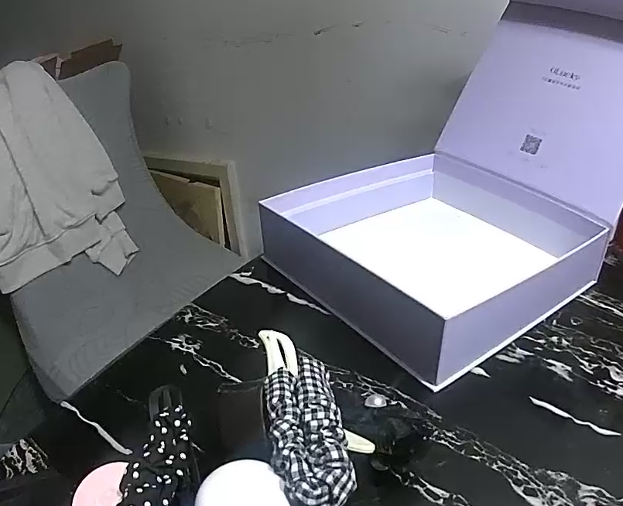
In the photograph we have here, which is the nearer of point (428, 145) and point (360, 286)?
point (360, 286)

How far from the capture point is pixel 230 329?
367 millimetres

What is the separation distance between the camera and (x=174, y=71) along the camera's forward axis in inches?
39.81

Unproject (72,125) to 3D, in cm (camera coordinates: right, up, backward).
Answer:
(-49.2, 28.9, -87.9)

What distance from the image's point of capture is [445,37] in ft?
2.054

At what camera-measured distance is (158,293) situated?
917mm

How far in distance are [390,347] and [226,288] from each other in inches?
6.54

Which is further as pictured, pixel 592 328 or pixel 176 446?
pixel 592 328

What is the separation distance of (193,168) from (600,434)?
1.007m

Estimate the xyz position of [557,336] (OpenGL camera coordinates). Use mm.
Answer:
(191, -58, -332)

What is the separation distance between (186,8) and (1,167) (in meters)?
0.484

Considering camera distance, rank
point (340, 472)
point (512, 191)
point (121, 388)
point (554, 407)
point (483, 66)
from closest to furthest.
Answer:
point (340, 472) < point (554, 407) < point (121, 388) < point (512, 191) < point (483, 66)

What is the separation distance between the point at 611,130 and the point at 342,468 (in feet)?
1.280

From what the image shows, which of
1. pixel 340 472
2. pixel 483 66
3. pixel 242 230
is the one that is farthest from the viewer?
pixel 242 230

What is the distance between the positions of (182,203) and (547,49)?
895 millimetres

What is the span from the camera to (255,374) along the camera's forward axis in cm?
32.1

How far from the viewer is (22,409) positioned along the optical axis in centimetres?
95.0

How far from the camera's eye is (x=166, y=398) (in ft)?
0.846

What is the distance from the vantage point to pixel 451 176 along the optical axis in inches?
20.26

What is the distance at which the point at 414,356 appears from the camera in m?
0.300

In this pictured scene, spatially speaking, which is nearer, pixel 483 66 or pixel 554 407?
pixel 554 407

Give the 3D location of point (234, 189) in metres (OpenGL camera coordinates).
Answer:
(-0.170, 0.144, -1.047)

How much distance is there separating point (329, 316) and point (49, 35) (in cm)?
154.6
